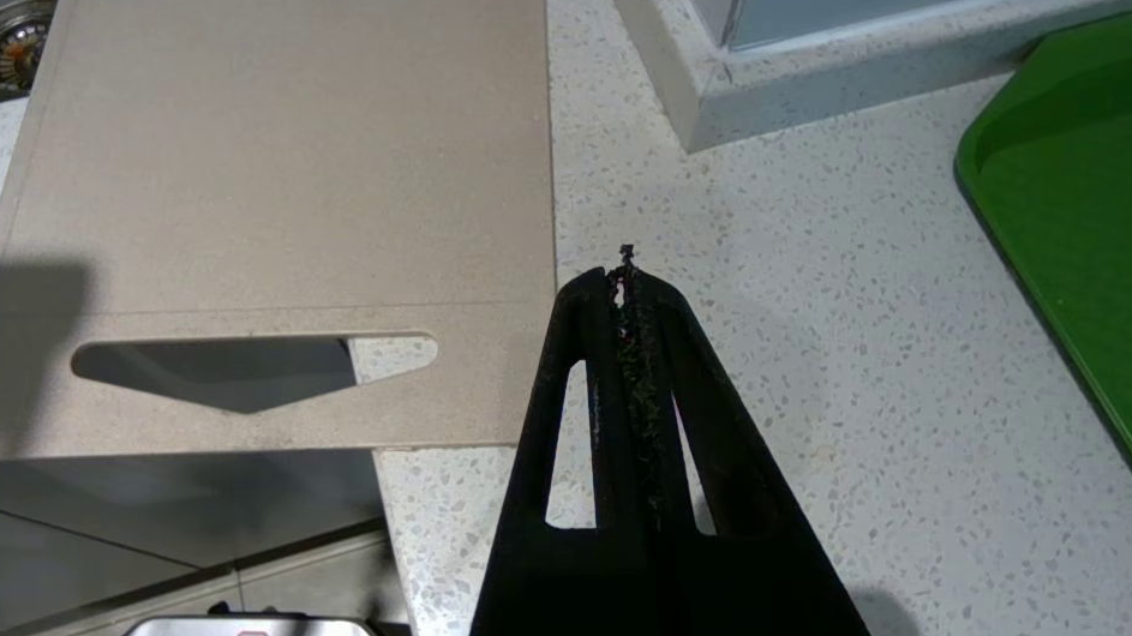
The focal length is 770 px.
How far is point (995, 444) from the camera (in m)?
0.294
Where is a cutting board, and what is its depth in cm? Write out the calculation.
Position in the image: (288, 129)
Endpoints: (7, 174), (550, 174)
Size in the image = 550 - 7 = 543 px
Actual size ≈ 25.1 cm
Depth = focal length · actual size / size in the image = 770 · 25.1 / 543 = 35.6 cm
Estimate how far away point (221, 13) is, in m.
0.395
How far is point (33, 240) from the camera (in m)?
0.339
